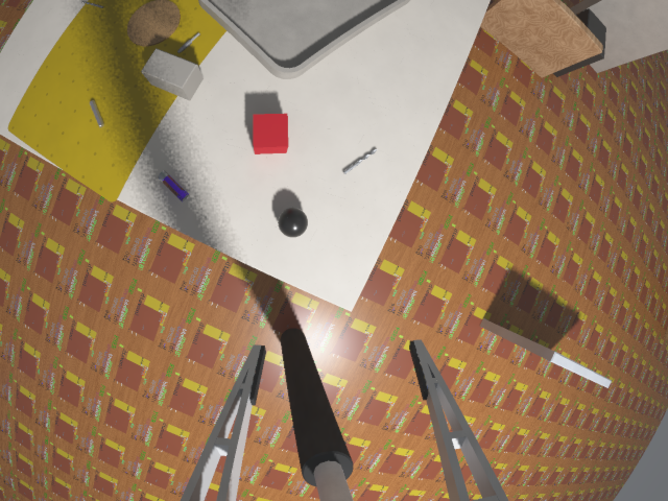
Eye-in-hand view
What is the distance between the camera and the ball @ [292, 222]?
1) 32.0 in
2) 16.7 in
3) 117.5 in
4) 61.3 in
2
What is the distance between the camera and the coaster @ [153, 23]?
1) 15.2 in
2) 59.7 in
3) 23.9 in
4) 37.8 in
1
What is the distance between the camera and the plug @ [187, 44]?
1) 29.0 in
2) 98.9 in
3) 15.7 in
4) 53.6 in
3
What is the distance between the camera and the cube @ [270, 134]?
1) 15.9 in
2) 9.9 in
1
